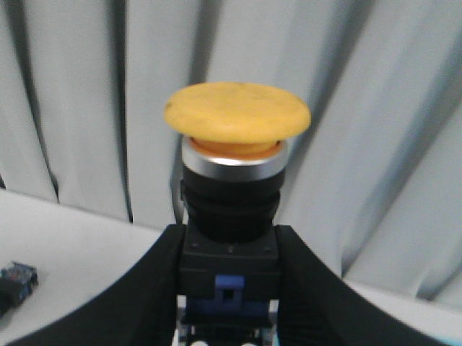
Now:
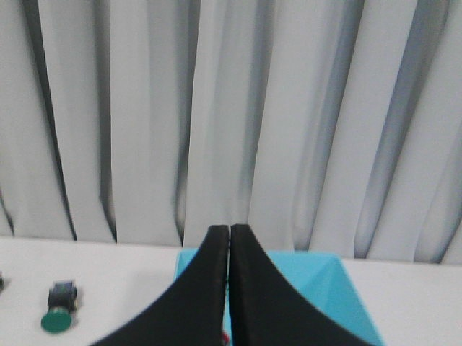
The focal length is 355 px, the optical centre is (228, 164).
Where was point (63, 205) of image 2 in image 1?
[122, 181]
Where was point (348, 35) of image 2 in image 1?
out of view
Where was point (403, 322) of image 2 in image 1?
out of view
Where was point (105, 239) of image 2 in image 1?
hidden
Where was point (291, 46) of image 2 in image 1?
out of view
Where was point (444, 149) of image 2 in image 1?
out of view
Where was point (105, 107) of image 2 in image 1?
[200, 64]
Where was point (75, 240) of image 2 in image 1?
[130, 222]
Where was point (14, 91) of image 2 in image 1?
[74, 22]
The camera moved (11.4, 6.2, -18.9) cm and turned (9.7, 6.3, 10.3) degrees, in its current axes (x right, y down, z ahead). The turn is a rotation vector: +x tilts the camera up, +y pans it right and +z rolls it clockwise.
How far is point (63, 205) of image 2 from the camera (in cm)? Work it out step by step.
Match in image 1: (122, 181)
Lens distortion: small
Corrected for the turn = (122, 181) rotated by (-9.7, -6.3, -10.3) degrees = (85, 268)
Disparity in y = 268 - 205 = 63 px
Pixels from centre = 268 - 164 = 104 px
Depth = (focal length * move down - pixels from centre * move ahead) / disparity = (355 * 6.2 - 104 * (-18.9)) / 63 = (2201 - (-1965.6)) / 63 = 4166.6 / 63 = 66.1 cm
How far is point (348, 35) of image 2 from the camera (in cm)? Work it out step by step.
Match in image 1: out of view, so can't triangulate
Estimated depth ~ 53.0 cm
